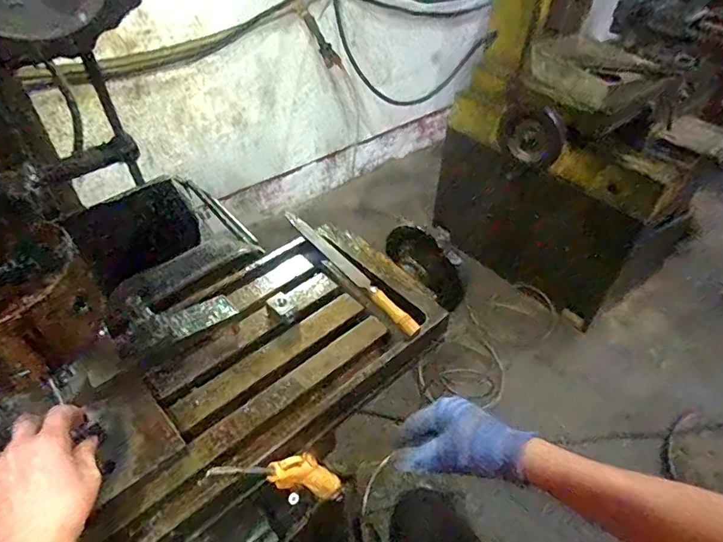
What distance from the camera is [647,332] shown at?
1.606m

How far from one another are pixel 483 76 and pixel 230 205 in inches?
41.89

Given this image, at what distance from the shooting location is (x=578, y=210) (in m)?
1.375

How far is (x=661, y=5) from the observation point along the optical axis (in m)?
1.122

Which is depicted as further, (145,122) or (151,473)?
(145,122)

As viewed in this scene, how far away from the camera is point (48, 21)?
224mm

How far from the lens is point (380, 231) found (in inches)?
90.46

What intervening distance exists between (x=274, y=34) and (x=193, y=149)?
19.22 inches

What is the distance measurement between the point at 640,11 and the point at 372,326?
3.751ft

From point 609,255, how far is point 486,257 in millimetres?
502

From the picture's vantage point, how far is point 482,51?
149.7 centimetres

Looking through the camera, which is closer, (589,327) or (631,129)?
(631,129)

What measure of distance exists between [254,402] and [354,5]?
1.751m

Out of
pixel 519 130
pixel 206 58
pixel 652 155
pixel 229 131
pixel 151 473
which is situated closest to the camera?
pixel 151 473

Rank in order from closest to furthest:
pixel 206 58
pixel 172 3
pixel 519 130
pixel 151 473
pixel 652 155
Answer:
pixel 151 473, pixel 519 130, pixel 652 155, pixel 172 3, pixel 206 58

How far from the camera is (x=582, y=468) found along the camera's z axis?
432mm

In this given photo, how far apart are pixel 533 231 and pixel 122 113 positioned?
1326 millimetres

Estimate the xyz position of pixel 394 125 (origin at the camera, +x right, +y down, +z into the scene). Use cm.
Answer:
(15.2, -68.8, 226.6)

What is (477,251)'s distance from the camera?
6.534ft

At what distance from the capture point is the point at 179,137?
1.626 meters

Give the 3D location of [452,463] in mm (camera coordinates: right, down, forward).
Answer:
(84, 178, 444)

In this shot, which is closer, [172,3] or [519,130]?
[519,130]

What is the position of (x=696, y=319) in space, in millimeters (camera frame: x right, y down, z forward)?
(1025, 150, 1491)
